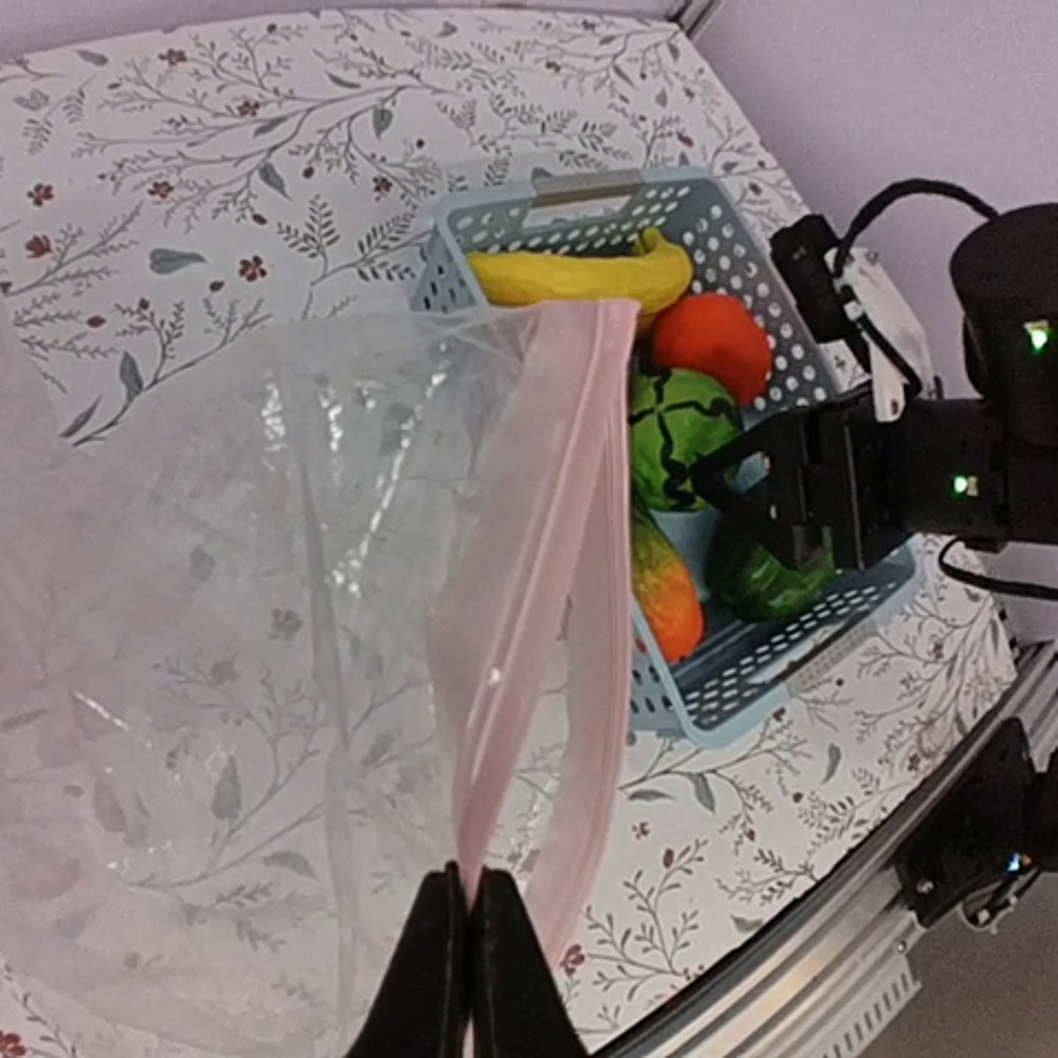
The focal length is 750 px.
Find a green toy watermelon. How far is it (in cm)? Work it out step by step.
Position in the image: (684, 417)
Endpoints: (685, 371), (685, 510)
Size in pixels = 510 - 371 = 139 px
Physical size ≈ 7.2 cm
Distance = focal length × physical size / size in pixels = 750 × 7.2 / 139 = 38.8 cm
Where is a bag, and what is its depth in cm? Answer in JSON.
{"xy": [190, 682], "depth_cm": 32.6}
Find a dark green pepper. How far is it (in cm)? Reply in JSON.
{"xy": [743, 574], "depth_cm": 39.4}
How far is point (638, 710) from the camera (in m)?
0.35
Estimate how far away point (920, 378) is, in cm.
27.8
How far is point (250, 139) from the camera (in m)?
0.42
